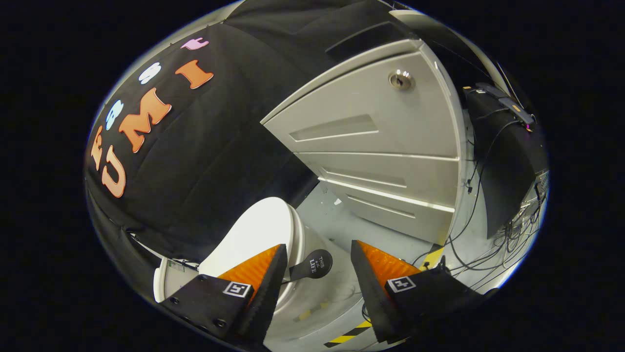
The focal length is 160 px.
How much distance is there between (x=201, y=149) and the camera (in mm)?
771

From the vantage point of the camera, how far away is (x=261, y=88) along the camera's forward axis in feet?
2.81

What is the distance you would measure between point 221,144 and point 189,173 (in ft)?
0.98

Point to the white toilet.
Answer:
(273, 234)

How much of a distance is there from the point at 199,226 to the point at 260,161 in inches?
28.44

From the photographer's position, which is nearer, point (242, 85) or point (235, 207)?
point (242, 85)

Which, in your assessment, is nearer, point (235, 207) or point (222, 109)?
point (222, 109)

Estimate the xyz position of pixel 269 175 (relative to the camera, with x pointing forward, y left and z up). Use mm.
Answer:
(1099, 343, 59)

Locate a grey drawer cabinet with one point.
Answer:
(381, 146)

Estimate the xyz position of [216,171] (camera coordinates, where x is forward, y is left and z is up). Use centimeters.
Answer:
(86.7, 63.9, 8.1)

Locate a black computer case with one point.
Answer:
[508,156]

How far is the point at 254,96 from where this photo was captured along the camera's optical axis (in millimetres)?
852

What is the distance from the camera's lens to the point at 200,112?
688mm

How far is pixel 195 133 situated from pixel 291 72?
0.83m

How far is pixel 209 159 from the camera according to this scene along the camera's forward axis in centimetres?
81.9

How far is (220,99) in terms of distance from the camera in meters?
0.74

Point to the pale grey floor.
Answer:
(337, 222)

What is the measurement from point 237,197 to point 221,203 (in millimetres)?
127

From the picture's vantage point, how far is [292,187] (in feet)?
4.10

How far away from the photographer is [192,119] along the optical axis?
2.201 feet

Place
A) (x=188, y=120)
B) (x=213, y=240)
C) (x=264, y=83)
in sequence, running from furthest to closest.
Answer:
(x=213, y=240)
(x=264, y=83)
(x=188, y=120)
